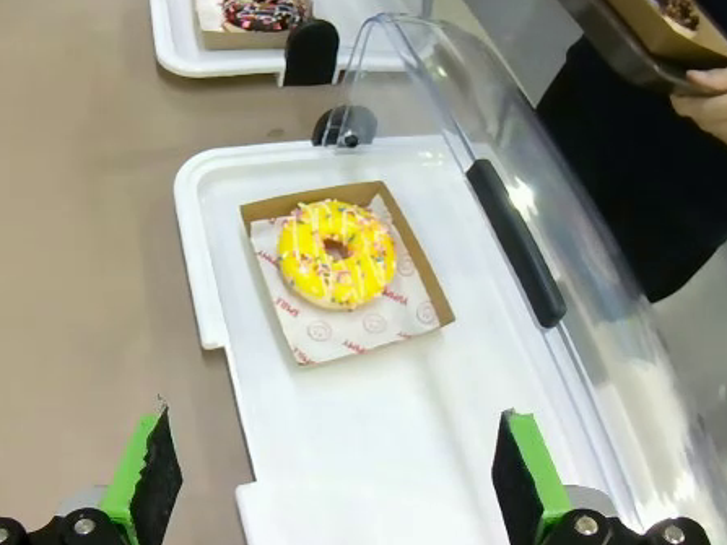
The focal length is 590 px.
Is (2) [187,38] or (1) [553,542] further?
(2) [187,38]

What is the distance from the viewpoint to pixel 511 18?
2513 millimetres

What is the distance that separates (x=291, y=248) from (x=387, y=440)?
6.27 inches

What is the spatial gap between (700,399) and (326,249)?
1673mm

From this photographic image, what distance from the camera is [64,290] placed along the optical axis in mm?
413

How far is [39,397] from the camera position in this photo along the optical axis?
367 millimetres

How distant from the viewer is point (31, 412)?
359 mm

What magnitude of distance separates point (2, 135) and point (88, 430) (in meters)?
0.303

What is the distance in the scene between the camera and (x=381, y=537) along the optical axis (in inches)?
14.51

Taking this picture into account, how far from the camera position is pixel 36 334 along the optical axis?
390 mm

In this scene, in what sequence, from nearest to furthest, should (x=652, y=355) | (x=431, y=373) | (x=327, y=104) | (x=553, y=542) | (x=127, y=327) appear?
1. (x=553, y=542)
2. (x=127, y=327)
3. (x=431, y=373)
4. (x=652, y=355)
5. (x=327, y=104)

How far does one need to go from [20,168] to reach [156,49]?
18.3cm

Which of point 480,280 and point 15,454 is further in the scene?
point 480,280

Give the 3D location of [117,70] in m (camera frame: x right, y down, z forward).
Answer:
(-0.252, -0.209, 0.549)

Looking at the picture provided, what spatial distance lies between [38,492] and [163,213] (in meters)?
0.246

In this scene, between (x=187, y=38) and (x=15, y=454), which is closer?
(x=15, y=454)

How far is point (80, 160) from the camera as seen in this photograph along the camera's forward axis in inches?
18.90

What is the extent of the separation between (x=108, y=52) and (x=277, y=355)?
0.388 m

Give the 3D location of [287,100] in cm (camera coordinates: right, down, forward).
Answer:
(-7.6, -17.5, 57.6)

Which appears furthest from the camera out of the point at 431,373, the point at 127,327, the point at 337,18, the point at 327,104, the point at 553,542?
the point at 337,18

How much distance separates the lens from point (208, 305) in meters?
0.409

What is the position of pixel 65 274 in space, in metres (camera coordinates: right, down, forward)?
(-0.232, 0.002, 0.421)

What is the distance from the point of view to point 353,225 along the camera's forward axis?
46.7 cm
